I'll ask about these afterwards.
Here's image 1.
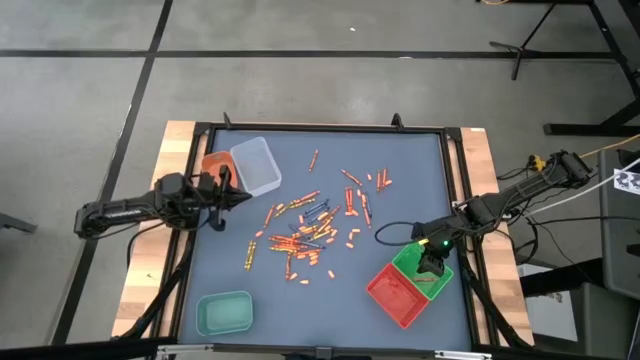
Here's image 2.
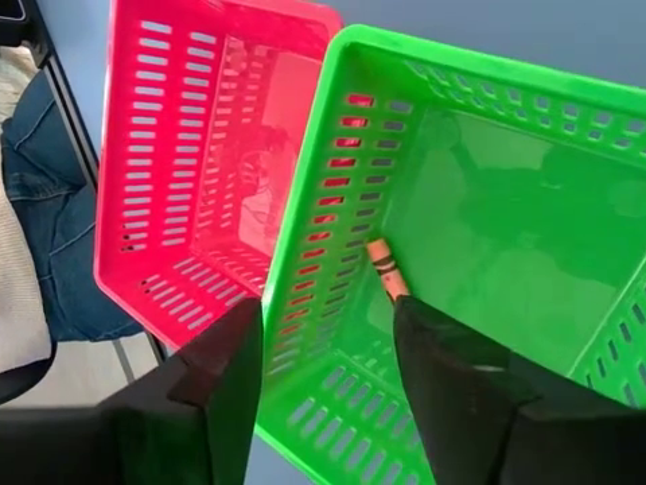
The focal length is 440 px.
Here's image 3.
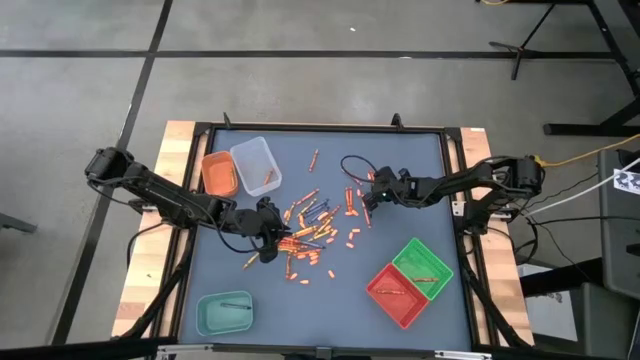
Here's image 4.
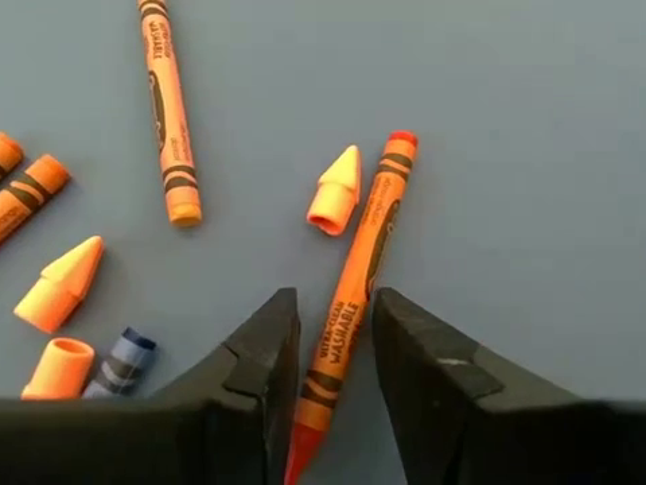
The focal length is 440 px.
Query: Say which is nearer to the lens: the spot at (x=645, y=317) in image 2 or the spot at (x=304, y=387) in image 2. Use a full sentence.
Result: Of the spot at (x=645, y=317) in image 2 and the spot at (x=304, y=387) in image 2, nearest the camera position is the spot at (x=645, y=317) in image 2.
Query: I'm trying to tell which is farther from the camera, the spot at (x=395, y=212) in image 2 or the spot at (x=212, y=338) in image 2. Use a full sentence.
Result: Between the spot at (x=395, y=212) in image 2 and the spot at (x=212, y=338) in image 2, the one lying at greater depth is the spot at (x=395, y=212) in image 2.
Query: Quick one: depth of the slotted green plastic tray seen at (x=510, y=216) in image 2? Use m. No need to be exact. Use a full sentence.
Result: The camera sees the slotted green plastic tray seen at (x=510, y=216) in image 2 at a depth of 0.16 m.
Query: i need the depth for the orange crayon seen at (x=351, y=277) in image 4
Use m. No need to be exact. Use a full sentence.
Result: Relative to the camera, the orange crayon seen at (x=351, y=277) in image 4 sits at a depth of 0.11 m.
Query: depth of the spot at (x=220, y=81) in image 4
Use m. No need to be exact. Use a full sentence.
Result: The scene depth at the spot at (x=220, y=81) in image 4 is 0.13 m.
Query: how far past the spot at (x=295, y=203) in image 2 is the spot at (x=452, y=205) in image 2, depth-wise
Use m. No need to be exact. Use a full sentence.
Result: The extra depth of the spot at (x=452, y=205) in image 2 over the spot at (x=295, y=203) in image 2 is 0.03 m.
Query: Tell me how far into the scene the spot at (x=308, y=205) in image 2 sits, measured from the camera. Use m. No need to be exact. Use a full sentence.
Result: The camera sees the spot at (x=308, y=205) in image 2 at a depth of 0.15 m.
